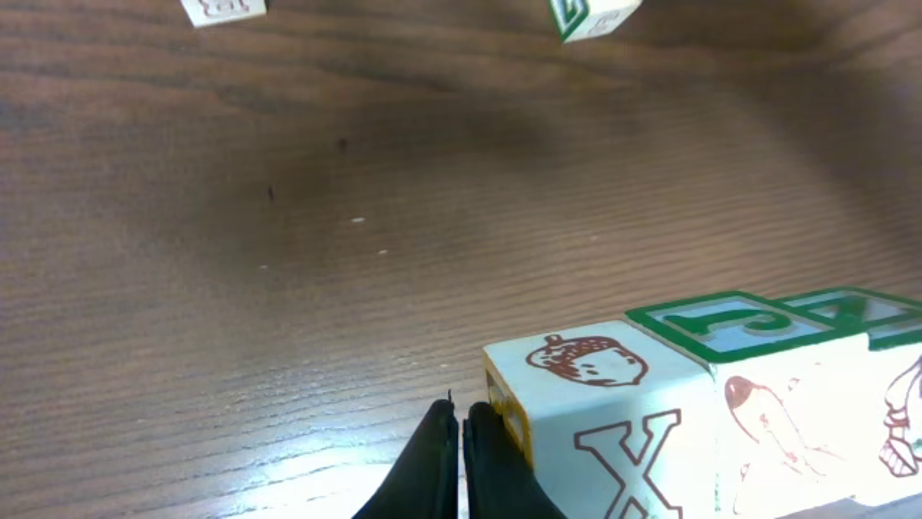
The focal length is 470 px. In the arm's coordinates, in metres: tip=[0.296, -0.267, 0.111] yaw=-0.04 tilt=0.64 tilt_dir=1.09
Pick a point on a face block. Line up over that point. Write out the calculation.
Face block: at (885, 411)
Going straight down, the gripper lands at: (381, 365)
Error right in the image ≈ 0.077 m
Error up in the image ≈ 0.005 m (measured parallel to the ground, though from here the point appears below the landing spot)
Image right, in the arm's axes = (cos(yaw), sin(yaw)) = (cos(-0.04), sin(-0.04)) = (0.999, -0.040)
Image up, in the arm's axes = (-sin(yaw), cos(yaw)) = (0.040, 0.999)
Move = error right · image right + error up · image up = 0.077 · (0.999, -0.040) + 0.005 · (0.040, 0.999) = (0.077, 0.002) m
New position = tip + move = (0.296, -0.267) + (0.077, 0.002) = (0.373, -0.265) m
Length of the move = √(0.077² + 0.002²) = 0.077 m
Lined up already (within 0.02 m)? 0.077 ≥ 0.02, so no
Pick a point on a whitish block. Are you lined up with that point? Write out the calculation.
Whitish block: at (600, 397)
Going straight down, the gripper lands at: (381, 365)
Error right in the image ≈ 0.016 m
Error up in the image ≈ 0.010 m (measured parallel to the ground, though from here the point appears below the landing spot)
Image right, in the arm's axes = (cos(yaw), sin(yaw)) = (cos(-0.04), sin(-0.04)) = (0.999, -0.040)
Image up, in the arm's axes = (-sin(yaw), cos(yaw)) = (0.040, 0.999)
Move = error right · image right + error up · image up = 0.016 · (0.999, -0.040) + 0.010 · (0.040, 0.999) = (0.016, 0.009) m
New position = tip + move = (0.296, -0.267) + (0.016, 0.009) = (0.312, -0.258) m
Length of the move = √(0.016² + 0.009²) = 0.018 m
Lined up (within 0.02 m)? 0.018 < 0.02, so yes
